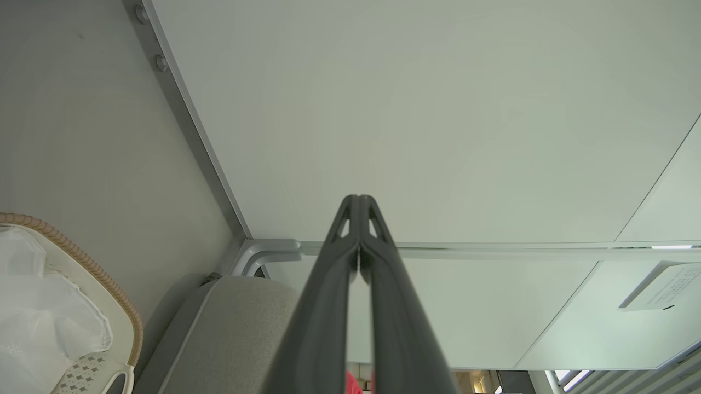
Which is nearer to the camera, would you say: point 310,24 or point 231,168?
point 310,24
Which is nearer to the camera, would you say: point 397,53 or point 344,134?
point 397,53
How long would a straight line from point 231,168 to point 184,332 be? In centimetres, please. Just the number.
39.6
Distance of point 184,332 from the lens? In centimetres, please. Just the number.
54.2
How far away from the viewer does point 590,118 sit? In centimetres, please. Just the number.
54.5
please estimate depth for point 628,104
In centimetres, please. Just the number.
51.9
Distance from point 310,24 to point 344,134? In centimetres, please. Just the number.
23.1
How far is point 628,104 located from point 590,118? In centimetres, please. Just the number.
7.2
